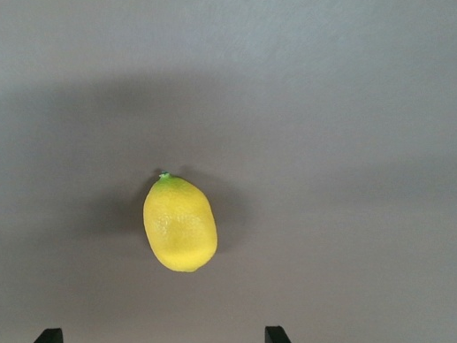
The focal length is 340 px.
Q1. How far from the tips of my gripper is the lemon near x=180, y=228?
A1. 5.3 inches in a straight line.

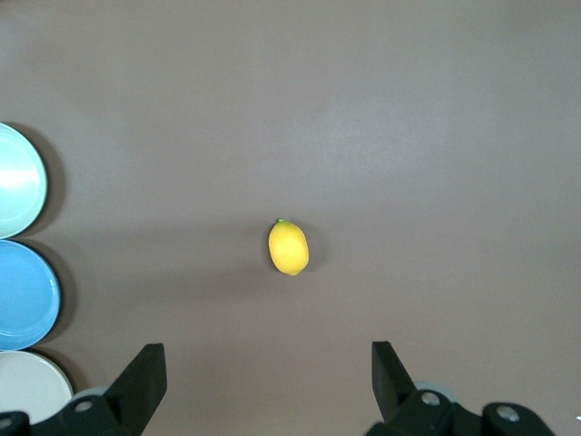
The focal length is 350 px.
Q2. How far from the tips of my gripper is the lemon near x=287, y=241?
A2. 15.5 inches in a straight line.

